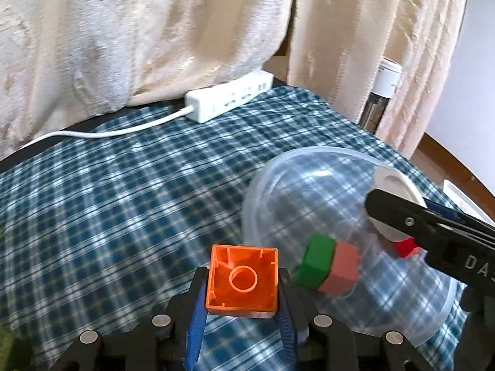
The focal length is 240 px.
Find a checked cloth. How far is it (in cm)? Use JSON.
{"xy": [108, 225], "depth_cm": 21.1}
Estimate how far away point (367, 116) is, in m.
0.577
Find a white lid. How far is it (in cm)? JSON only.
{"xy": [390, 180], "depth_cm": 16.2}
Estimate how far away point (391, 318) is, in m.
0.170
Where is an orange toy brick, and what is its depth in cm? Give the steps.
Location: (242, 275)
Edges: (240, 316), (245, 246)
Size in the image = sqrt((245 - 240)^2 + (316 - 246)^2) = 70 px
Actual size ≈ 3.2 cm
Depth = focal length * actual size / size in the image = 240 * 3.2 / 70 = 11.0 cm
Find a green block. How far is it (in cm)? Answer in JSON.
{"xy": [313, 270], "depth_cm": 16.6}
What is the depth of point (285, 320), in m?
0.085
